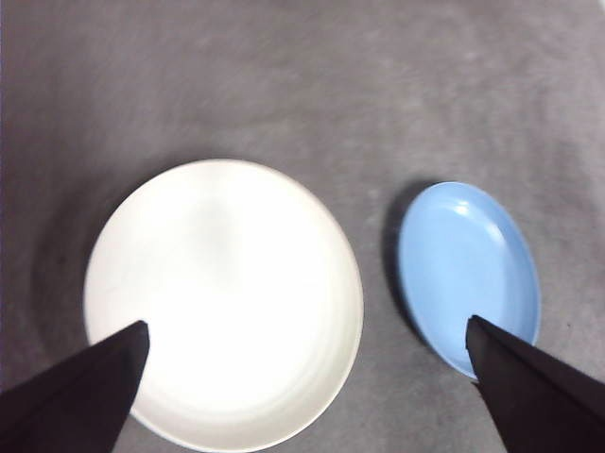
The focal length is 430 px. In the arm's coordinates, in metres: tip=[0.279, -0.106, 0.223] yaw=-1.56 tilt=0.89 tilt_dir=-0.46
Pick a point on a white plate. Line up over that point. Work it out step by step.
White plate: pixel (224, 300)
Going straight down, the gripper lands at: (165, 378)
Offset right in the image ≈ 0.036 m
Offset up in the image ≈ 0.056 m
Image right, in the arm's axes = (cos(yaw), sin(yaw)) = (cos(-1.56), sin(-1.56)) = (0.011, -1.000)
Image up, in the arm's axes = (-sin(yaw), cos(yaw)) = (1.000, 0.011)
Move = offset right * image right + offset up * image up = 0.036 * (0.011, -1.000) + 0.056 * (1.000, 0.011) = (0.056, -0.035) m
Goal = tip + move = (0.279, -0.106) + (0.056, -0.035) = (0.335, -0.141) m
Distance to move = sqrt(0.056^2 + (-0.035)^2) = 0.066 m
Lined up before moving (within 0.02 m)? 0.066 >= 0.02, so no
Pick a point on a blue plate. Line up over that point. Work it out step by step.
Blue plate: pixel (467, 274)
Going straight down, the gripper lands at: (165, 378)
Offset right in the image ≈ 0.298 m
Offset up in the image ≈ 0.113 m
Image right, in the arm's axes = (cos(yaw), sin(yaw)) = (cos(-1.56), sin(-1.56)) = (0.011, -1.000)
Image up, in the arm's axes = (-sin(yaw), cos(yaw)) = (1.000, 0.011)
Move = offset right * image right + offset up * image up = 0.298 * (0.011, -1.000) + 0.113 * (1.000, 0.011) = (0.116, -0.297) m
Goal = tip + move = (0.279, -0.106) + (0.116, -0.297) = (0.395, -0.403) m
Distance to move = sqrt(0.116^2 + (-0.297)^2) = 0.319 m
Lined up before moving (within 0.02 m)? 0.319 >= 0.02, so no
